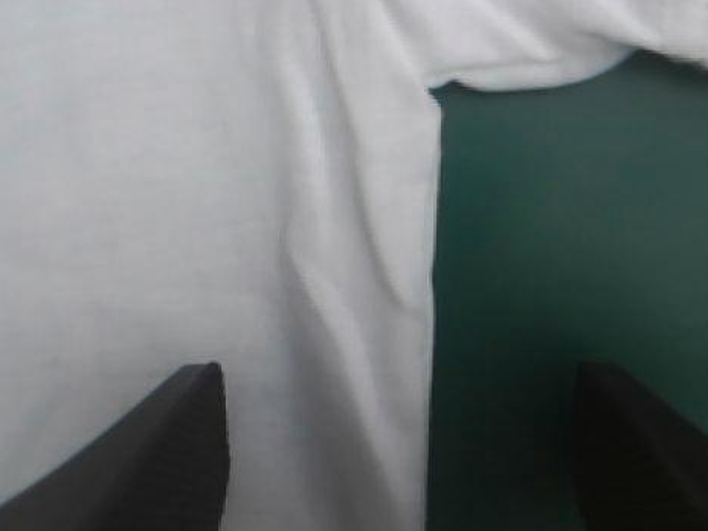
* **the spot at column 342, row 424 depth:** 13 centimeters.
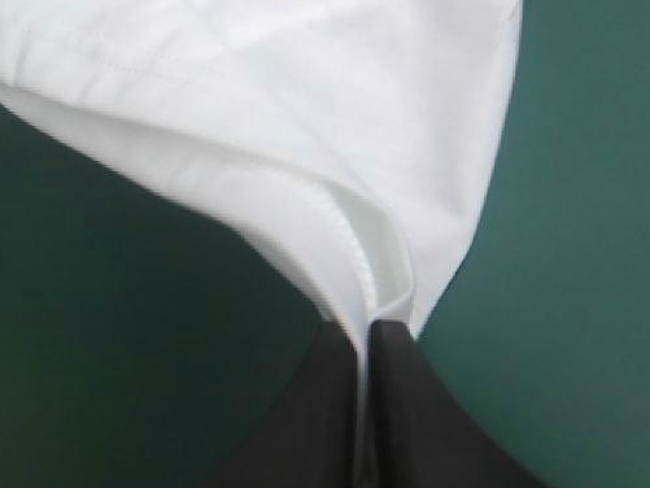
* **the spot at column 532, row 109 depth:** 19 centimeters.
